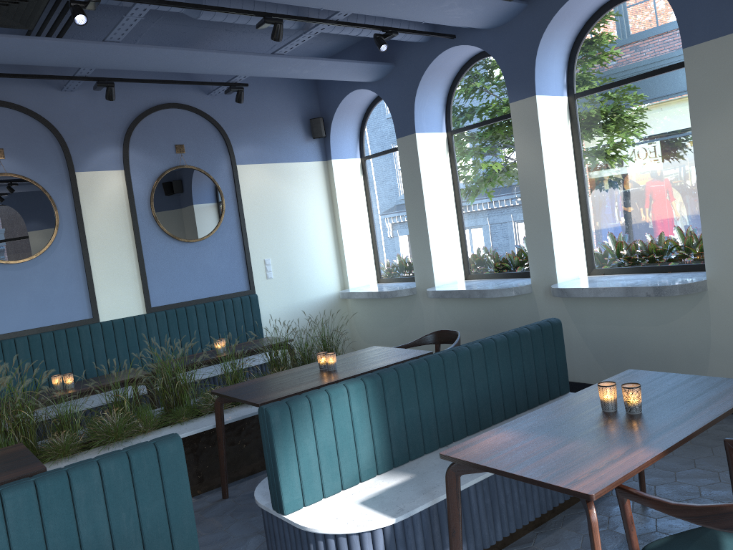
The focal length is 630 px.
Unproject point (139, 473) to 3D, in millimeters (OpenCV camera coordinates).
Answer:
(-888, 779, 2488)

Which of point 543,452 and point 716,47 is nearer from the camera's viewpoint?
point 543,452

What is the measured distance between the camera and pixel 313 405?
2986 mm

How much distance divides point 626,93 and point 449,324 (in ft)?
9.40

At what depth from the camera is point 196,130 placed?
7.17m

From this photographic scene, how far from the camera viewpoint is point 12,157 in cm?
604

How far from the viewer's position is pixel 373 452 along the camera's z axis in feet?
10.5

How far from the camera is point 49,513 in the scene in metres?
2.29

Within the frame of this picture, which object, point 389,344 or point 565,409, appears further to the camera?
point 389,344

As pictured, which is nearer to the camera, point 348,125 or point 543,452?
point 543,452

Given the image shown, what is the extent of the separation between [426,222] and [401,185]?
115cm

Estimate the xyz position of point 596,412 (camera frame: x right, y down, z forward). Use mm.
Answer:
(1012, 603, 2793)

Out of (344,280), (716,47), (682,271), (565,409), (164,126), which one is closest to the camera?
(565,409)

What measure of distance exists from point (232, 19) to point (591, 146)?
10.9 ft

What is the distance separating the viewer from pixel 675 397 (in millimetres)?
2841

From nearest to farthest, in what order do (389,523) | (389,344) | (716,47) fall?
(389,523), (716,47), (389,344)

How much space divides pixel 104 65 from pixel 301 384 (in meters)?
3.31

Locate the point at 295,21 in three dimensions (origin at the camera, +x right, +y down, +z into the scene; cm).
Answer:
(-61, -218, 548)

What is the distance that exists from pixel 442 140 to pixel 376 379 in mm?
4458

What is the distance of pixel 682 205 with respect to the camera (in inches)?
206

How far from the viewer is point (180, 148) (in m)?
7.04

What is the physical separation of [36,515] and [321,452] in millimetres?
1217

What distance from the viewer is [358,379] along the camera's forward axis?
10.5ft
